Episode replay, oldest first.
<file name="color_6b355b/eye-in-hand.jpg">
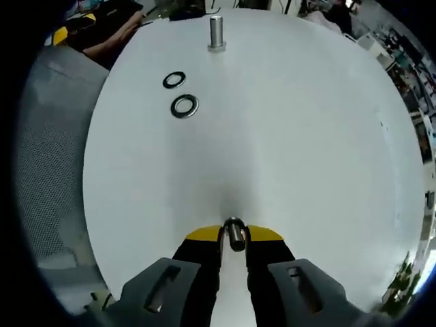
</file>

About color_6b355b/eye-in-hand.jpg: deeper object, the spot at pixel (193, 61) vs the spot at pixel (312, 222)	The spot at pixel (193, 61).
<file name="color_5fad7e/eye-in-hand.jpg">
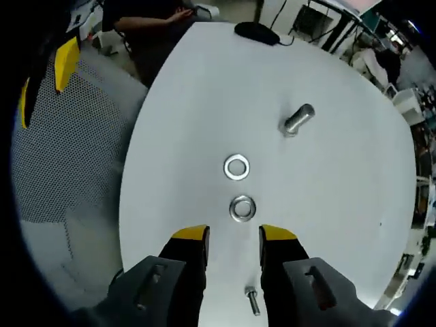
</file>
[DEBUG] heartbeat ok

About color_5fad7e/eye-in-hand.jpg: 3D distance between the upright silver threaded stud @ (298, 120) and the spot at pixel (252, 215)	14cm.
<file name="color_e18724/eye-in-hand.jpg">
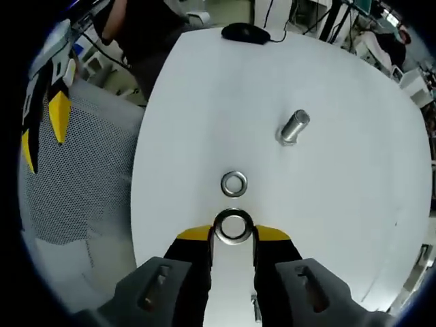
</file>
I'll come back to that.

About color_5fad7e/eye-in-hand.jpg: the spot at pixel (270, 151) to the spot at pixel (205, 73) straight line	18cm.
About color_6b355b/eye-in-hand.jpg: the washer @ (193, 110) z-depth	17cm.
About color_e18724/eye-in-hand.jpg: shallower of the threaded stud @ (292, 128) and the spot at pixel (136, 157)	The threaded stud @ (292, 128).
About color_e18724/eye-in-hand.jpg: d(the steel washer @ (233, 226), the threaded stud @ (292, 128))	15cm.
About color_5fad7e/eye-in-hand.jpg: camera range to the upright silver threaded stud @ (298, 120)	17cm.
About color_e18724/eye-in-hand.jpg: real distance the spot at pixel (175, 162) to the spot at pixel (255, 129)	13cm.
